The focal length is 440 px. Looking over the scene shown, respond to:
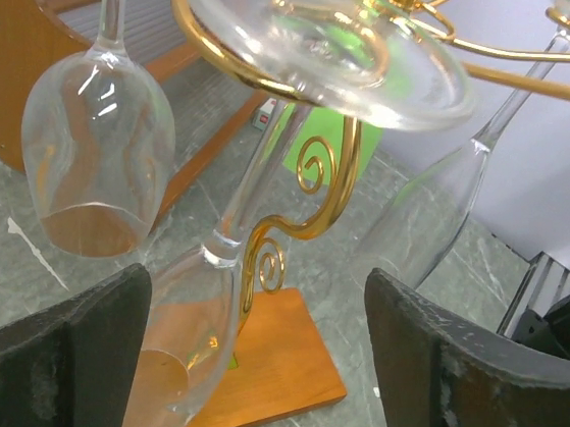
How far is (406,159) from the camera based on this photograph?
849mm

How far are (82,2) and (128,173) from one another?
33.1 cm

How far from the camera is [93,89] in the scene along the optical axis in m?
0.18

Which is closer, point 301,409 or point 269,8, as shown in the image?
point 269,8

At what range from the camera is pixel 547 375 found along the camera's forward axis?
0.206 feet

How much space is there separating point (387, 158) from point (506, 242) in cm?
25.8

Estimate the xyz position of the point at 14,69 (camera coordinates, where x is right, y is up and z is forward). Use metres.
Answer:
(-0.239, 0.127, 0.383)

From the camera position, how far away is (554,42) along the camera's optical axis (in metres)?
0.23

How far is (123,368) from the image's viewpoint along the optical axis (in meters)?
0.12

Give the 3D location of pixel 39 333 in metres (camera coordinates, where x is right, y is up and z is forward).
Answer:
(-0.049, -0.024, 0.086)

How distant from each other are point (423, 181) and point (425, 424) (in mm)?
218

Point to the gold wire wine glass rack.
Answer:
[334,203]

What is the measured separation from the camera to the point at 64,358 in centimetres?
8.8

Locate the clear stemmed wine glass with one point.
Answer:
(186, 348)

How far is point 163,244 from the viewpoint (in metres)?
0.46

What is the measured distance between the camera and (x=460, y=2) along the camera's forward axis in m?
0.71

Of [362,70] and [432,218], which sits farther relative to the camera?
[432,218]

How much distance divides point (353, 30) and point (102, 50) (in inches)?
4.72

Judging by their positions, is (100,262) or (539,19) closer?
(100,262)
